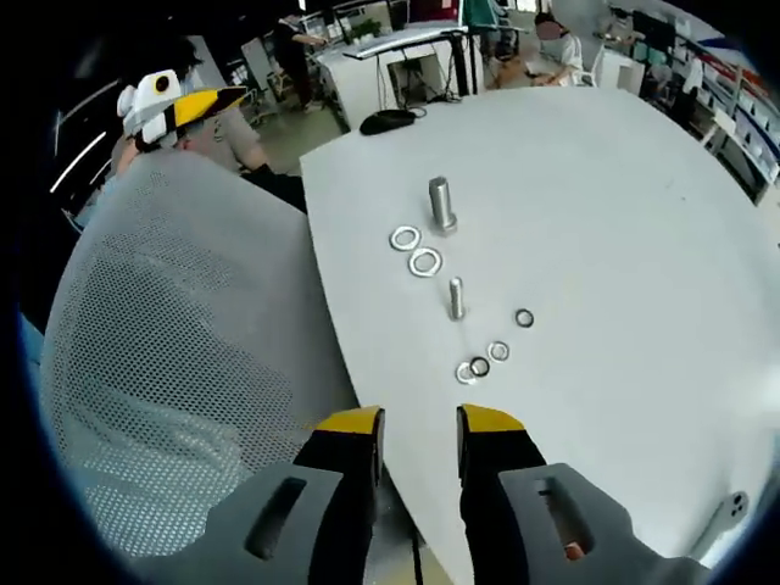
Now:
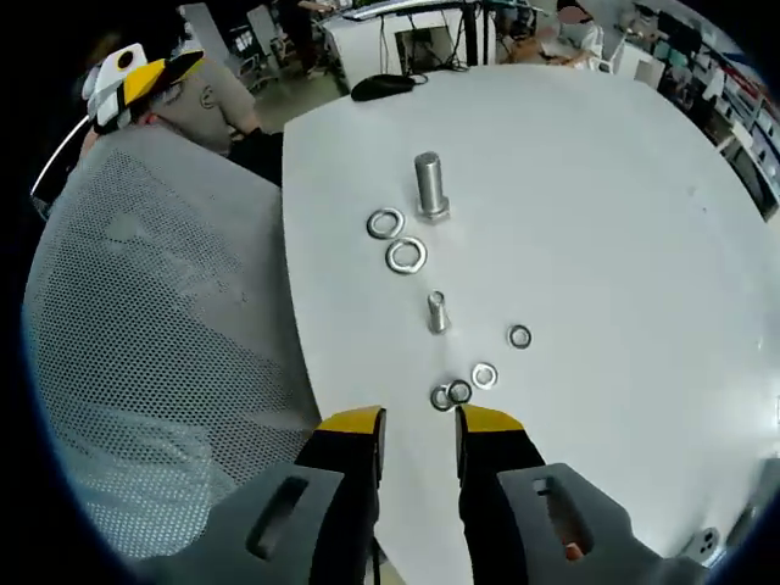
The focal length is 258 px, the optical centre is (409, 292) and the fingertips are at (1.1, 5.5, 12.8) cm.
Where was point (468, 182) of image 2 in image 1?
[474, 195]
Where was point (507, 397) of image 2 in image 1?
[519, 369]
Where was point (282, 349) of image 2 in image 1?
[315, 346]
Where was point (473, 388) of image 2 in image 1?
[490, 362]
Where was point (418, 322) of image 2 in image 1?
[439, 311]
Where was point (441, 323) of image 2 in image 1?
[459, 310]
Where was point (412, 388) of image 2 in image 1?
[437, 367]
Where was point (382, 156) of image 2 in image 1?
[396, 183]
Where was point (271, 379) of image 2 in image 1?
[305, 373]
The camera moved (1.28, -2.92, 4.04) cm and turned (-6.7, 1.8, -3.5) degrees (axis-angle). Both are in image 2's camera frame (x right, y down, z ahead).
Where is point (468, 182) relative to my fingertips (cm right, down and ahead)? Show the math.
In image 1: (474, 195)
Lens distortion: too large to triangulate
Depth: about 24.1 cm
Right of the camera: about 6.0 cm
Down from the camera: about -11.2 cm
From the fingertips = (right, down, depth) - fingertips = (6.0, -11.2, 24.1) - (1.1, 5.5, 12.8) = (4.9, -16.7, 11.3) cm
Would the fingertips close on that exact spot? no
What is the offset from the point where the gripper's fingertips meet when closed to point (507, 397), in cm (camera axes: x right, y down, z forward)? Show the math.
In image 1: (519, 369)
Lens distortion: significant, but it mostly cancels in the depth
Corrected for the turn = (519, 369) rotated by (6.7, -1.8, 3.5) degrees = (503, 342)
Parallax in y = 342 - 397 = -55 px
Pixels from centre = 342 - 292 = 50 px
Depth = (focal length * move down - pixels from centre * move ahead) / parallax = (258 * (-2.92) - 50 * 4.04) / (-55) = (-753.36 - 202) / (-55) = -955.36 / (-55) = 17.4 cm
Right of the camera: about 7.4 cm
Down from the camera: about 8.0 cm
From the fingertips = (right, down, depth) - fingertips = (7.4, 8.0, 17.4) - (1.1, 5.5, 12.8) = (6.3, 2.5, 4.6) cm
Would the fingertips close on that exact spot? no
